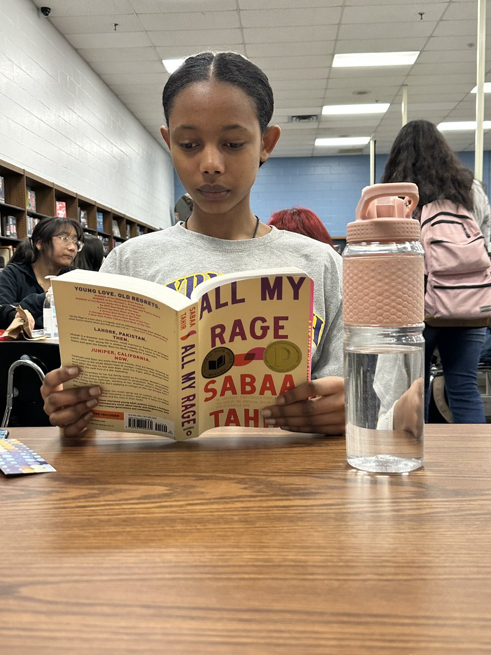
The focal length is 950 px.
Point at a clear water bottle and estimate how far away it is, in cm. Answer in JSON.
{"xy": [384, 333], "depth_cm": 94.8}
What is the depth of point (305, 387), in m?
1.087
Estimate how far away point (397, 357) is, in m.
0.962
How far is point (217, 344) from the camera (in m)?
1.069
